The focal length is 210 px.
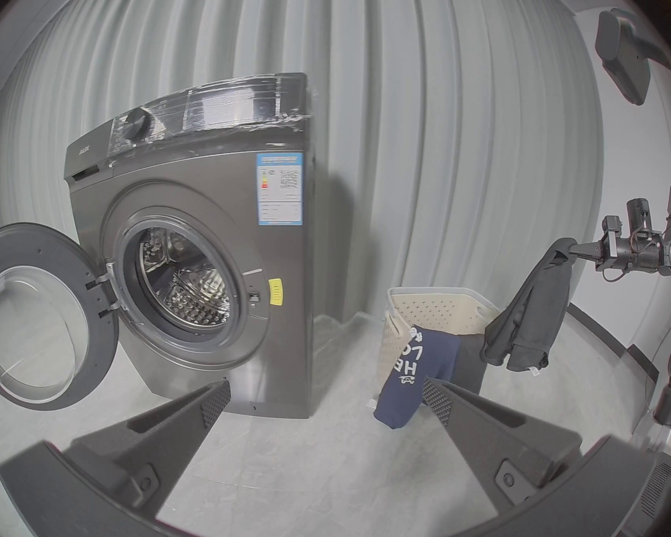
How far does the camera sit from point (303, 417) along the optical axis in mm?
546

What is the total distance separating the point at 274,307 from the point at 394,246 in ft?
2.320

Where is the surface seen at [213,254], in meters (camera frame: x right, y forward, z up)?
(-0.220, 0.336, 0.027)

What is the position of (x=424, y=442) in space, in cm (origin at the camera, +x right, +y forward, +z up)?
(29.3, 49.3, -54.8)

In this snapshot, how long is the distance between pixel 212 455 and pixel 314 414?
355 mm

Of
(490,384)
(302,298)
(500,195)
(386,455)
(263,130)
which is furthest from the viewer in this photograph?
(500,195)

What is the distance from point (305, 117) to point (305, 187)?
10.7 cm

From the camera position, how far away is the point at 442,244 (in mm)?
945

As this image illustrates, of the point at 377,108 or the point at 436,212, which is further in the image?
the point at 436,212

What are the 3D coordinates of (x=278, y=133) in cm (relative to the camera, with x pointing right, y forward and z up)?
(-8.1, 26.6, 20.1)

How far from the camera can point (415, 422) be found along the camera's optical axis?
56.4 centimetres

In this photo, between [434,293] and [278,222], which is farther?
[434,293]

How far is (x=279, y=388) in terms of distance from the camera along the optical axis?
0.477 m

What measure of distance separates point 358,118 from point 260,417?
113.4cm

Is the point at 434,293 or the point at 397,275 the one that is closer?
the point at 434,293

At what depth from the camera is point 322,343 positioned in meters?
0.929

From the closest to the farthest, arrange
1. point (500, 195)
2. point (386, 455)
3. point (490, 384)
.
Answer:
point (386, 455), point (490, 384), point (500, 195)

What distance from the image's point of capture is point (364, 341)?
95.5cm

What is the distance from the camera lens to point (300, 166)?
290 mm

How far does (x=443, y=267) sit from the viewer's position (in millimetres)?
1056

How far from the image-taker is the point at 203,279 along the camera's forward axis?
2.178 feet

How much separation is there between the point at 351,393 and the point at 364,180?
83.8 cm

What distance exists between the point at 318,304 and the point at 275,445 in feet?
2.222
